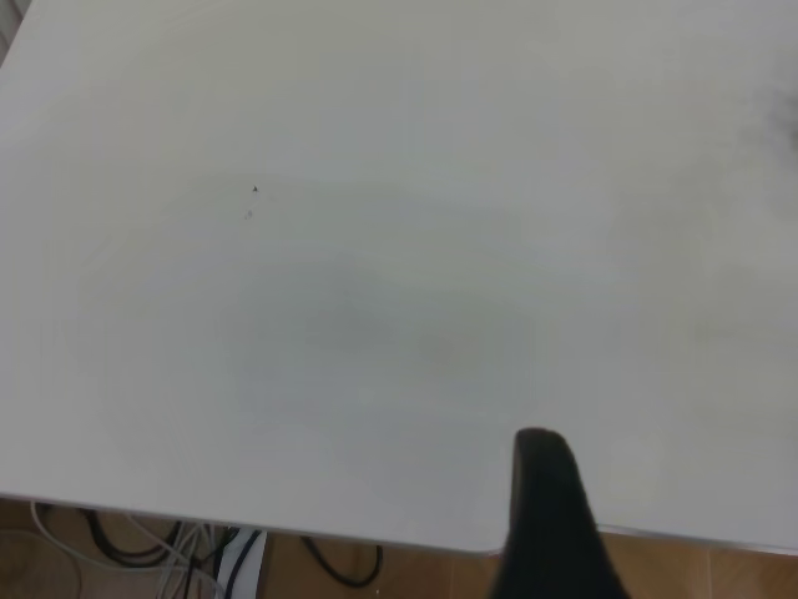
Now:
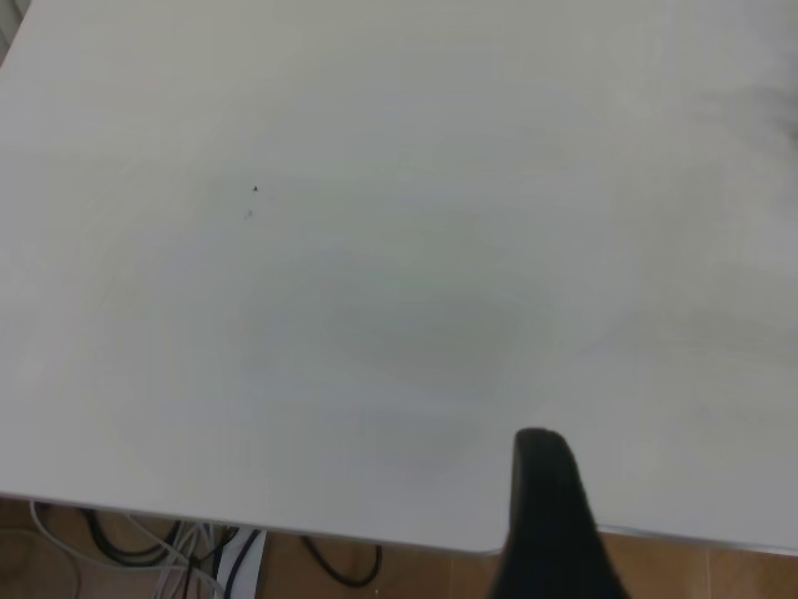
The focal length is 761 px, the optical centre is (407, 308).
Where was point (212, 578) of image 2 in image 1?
[213, 579]
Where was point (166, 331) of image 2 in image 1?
[165, 331]
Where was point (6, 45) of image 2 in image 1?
[6, 45]
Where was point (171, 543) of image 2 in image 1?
[172, 544]
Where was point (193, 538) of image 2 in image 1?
[194, 539]
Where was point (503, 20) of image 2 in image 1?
[502, 20]
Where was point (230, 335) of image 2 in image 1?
[229, 335]
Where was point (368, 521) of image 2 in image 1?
[367, 521]
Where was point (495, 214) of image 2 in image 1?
[495, 213]
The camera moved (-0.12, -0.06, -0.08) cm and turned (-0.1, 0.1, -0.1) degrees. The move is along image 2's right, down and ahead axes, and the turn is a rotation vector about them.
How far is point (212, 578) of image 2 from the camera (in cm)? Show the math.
Match in image 1: (213, 579)
Lens distortion: small
Corrected for the turn = (213, 579) rotated by (0.1, -0.1, 0.1) degrees = (211, 577)
Disparity in x = 211 - 212 = -1 px, too small to triangulate
Depth ~ 119.9 cm
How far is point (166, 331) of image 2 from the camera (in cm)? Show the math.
Match in image 1: (165, 331)
Lens distortion: small
Corrected for the turn = (165, 331) rotated by (0.1, -0.1, 0.1) degrees = (164, 329)
Disparity in x = 164 - 166 = -2 px, too small to triangulate
Depth ~ 51.2 cm
